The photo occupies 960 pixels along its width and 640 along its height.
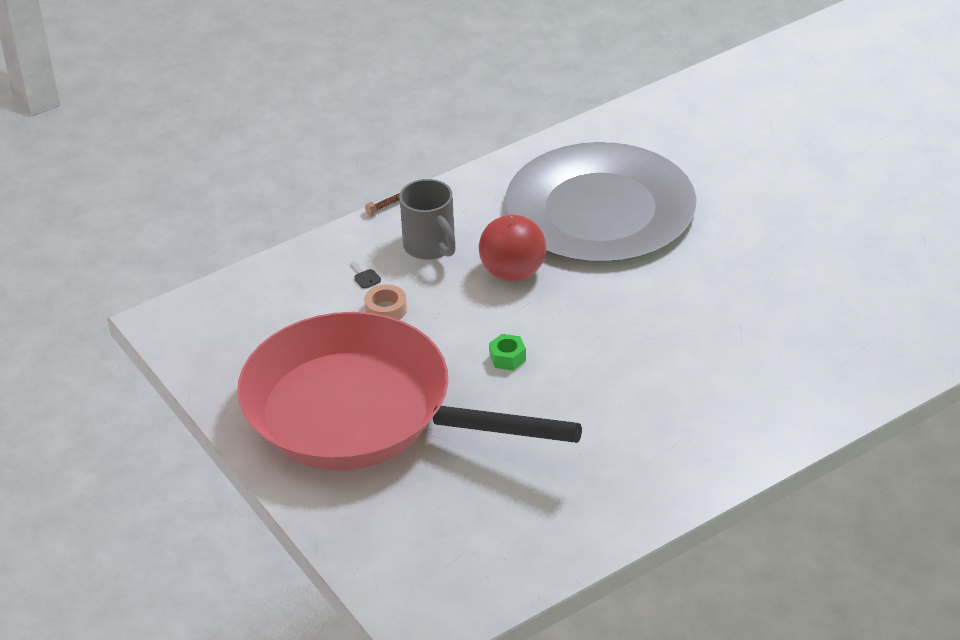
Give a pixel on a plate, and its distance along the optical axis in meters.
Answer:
(603, 200), 2.602 meters

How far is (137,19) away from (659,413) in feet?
7.42

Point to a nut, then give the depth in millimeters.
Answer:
(507,346), 2395 millimeters

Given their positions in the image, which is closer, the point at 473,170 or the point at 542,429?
the point at 542,429

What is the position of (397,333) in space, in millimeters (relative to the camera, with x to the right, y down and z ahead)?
(-97, 16, 2381)

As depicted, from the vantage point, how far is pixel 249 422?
2261 mm

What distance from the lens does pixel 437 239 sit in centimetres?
251.4

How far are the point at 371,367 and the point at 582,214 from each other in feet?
1.24

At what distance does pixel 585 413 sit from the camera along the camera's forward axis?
7.606ft

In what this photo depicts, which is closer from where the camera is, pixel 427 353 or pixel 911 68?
pixel 427 353

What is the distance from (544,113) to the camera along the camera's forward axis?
3951 mm

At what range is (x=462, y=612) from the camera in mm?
2104

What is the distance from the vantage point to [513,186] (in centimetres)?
261.3

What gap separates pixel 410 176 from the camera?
381.5 cm

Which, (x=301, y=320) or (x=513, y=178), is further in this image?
(x=513, y=178)

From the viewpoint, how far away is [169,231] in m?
3.72

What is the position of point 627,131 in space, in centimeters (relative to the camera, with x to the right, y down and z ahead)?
(19.7, -25.2, 271.8)

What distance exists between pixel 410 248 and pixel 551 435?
0.42 metres

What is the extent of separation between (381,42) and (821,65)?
1.51 metres
